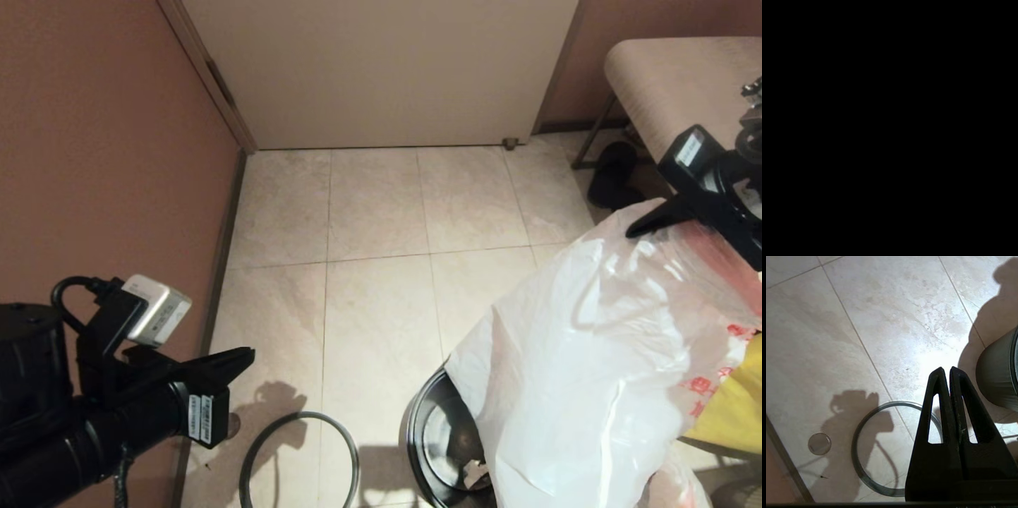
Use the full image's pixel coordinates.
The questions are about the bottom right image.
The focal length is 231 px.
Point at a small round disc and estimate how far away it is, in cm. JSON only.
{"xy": [819, 443], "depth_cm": 61.1}
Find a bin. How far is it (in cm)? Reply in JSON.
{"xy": [997, 374], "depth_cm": 49.0}
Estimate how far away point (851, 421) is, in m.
0.623
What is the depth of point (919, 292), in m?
0.655
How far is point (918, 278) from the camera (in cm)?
65.5
